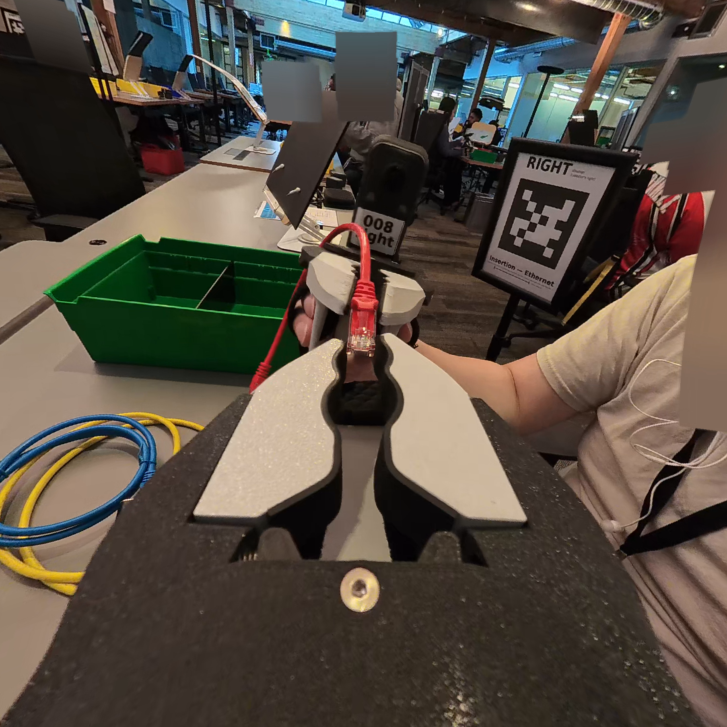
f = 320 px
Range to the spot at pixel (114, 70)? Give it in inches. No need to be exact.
95
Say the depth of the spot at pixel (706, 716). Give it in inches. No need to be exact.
11
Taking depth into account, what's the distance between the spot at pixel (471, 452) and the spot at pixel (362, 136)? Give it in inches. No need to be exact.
87
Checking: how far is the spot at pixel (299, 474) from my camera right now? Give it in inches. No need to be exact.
3
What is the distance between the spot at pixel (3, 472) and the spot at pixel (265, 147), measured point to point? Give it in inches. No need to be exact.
100
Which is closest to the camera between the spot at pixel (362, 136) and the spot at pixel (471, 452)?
spot at pixel (471, 452)
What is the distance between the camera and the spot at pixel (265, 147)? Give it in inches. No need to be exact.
88
